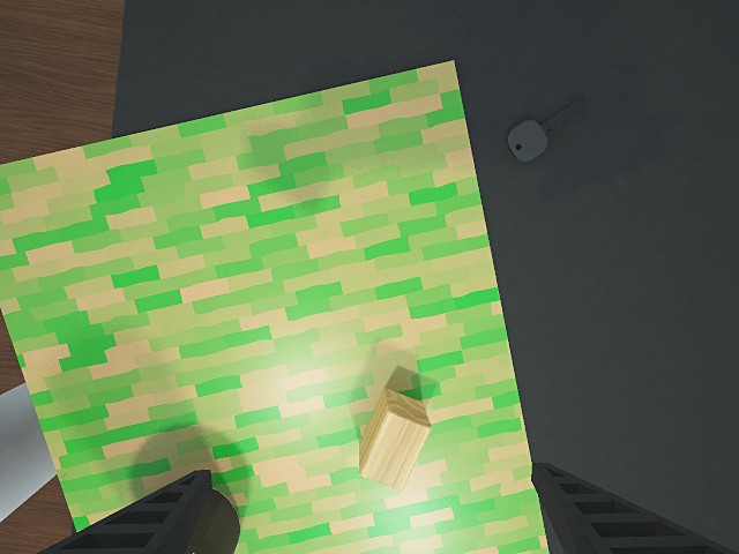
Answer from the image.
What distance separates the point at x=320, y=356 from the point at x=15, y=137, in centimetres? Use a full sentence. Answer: The point at x=320, y=356 and the point at x=15, y=137 are 122.2 cm apart.
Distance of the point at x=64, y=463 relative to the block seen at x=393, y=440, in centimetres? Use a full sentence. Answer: The Euclidean distance from the block seen at x=393, y=440 to the point at x=64, y=463 measures 22.5 cm.
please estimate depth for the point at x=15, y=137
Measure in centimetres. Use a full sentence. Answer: In camera coordinates, the point at x=15, y=137 has a depth of 111.3 cm.
